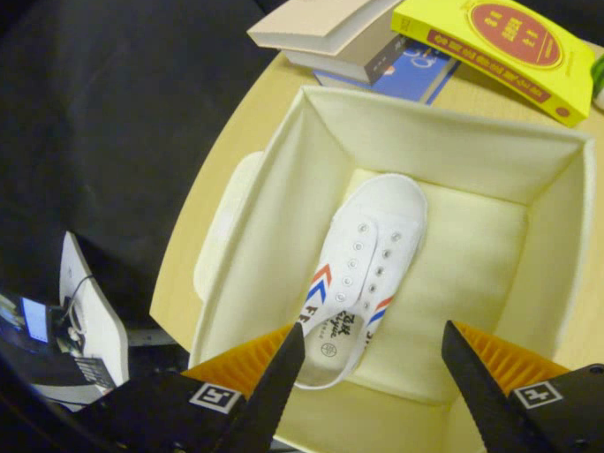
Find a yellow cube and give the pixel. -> not in view
distance camera the cream storage box at pixel (556, 235)
In m, please. Just the number. -> 0.126
